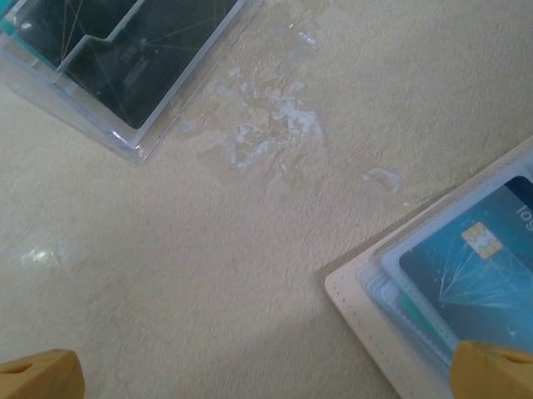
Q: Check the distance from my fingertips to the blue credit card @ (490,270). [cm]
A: ~8.1 cm
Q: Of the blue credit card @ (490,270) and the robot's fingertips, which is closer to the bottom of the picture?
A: the robot's fingertips
